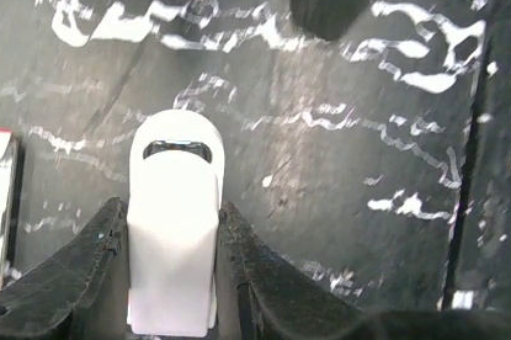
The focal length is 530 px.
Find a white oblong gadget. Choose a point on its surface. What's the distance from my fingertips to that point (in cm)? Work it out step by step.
Where the fingertips would meet: pixel (172, 211), depth: about 14.9 cm
White oblong gadget: pixel (166, 266), depth: about 13.1 cm
Ahead = object depth - fingertip depth = 13.1 - 14.9 = -1.8 cm
Right of the fingertips: about -0.1 cm
Down from the fingertips: about 1.1 cm
Straight-line distance = sqrt(ahead^2 + right^2 + down^2) = sqrt((-1.8)^2 + (-0.1)^2 + 1.1^2) = 2.1 cm
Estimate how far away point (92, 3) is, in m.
0.264
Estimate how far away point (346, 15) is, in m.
0.100
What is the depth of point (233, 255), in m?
0.101
